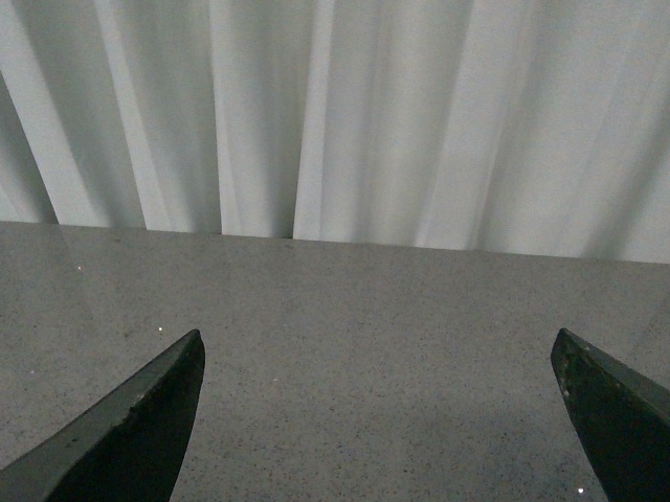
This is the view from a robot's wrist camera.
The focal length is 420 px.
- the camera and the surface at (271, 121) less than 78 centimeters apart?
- Yes
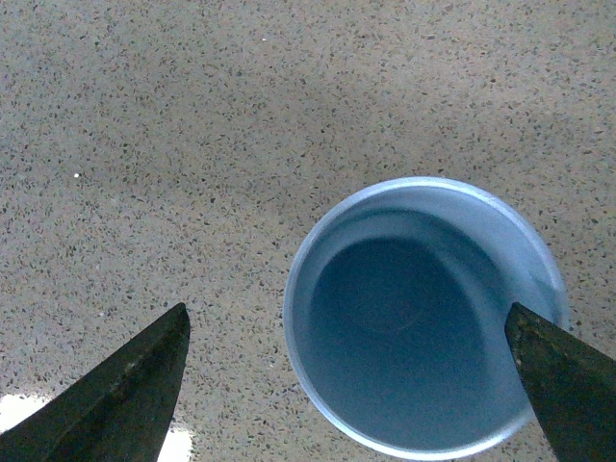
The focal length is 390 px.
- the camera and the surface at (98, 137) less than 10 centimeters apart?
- No
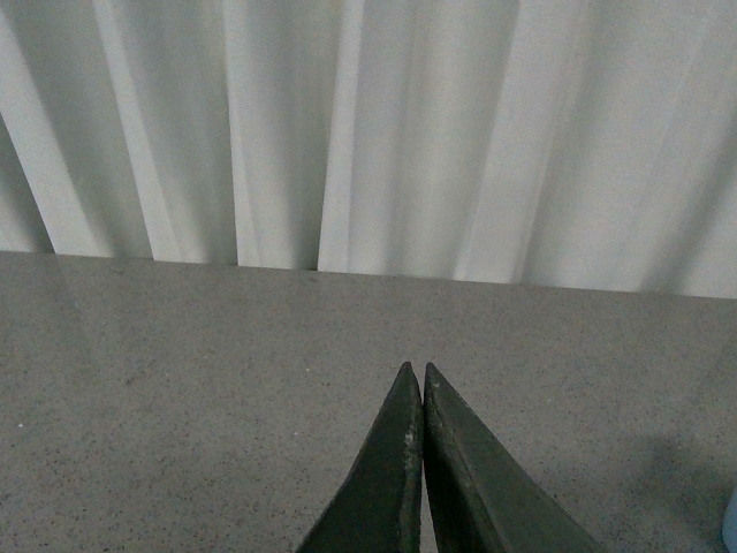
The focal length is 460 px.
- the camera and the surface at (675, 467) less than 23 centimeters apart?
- No
